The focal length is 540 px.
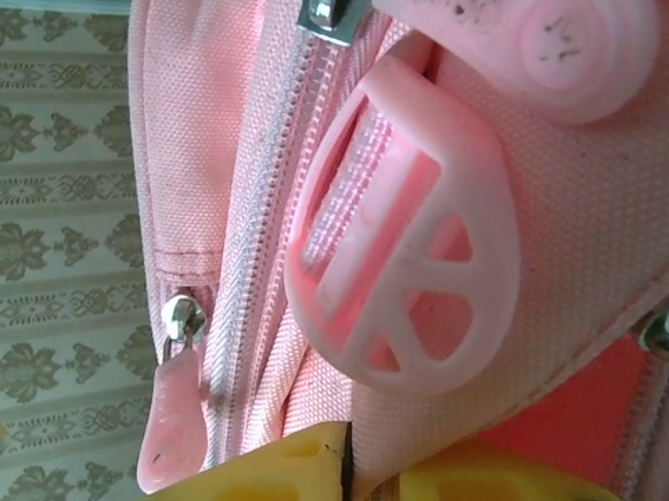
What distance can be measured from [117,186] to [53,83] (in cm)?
14.5

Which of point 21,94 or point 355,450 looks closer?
point 355,450

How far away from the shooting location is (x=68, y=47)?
0.681 metres

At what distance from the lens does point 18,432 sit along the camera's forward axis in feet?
2.068

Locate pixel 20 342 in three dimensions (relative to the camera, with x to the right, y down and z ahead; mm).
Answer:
(-362, 106, 639)

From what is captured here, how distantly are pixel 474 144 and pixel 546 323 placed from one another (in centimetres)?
2.5

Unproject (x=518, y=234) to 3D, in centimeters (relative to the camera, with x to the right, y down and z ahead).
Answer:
(2.4, -0.2, 6.9)

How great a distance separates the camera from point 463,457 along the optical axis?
7.4cm

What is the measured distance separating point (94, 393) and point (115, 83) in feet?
1.266

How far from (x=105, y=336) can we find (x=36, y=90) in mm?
311

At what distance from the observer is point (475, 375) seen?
2.84 inches

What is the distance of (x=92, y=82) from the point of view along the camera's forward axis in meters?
0.687

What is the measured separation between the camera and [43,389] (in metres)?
0.642

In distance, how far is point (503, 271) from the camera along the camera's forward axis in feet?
0.227

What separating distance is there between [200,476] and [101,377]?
2.161 feet

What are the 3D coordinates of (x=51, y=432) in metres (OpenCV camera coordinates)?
(-0.326, 0.210, 0.642)

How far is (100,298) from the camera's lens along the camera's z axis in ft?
2.202

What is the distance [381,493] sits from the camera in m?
0.078

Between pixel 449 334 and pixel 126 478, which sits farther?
pixel 126 478

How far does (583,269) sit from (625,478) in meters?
0.045

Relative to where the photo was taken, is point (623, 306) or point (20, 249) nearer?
point (623, 306)
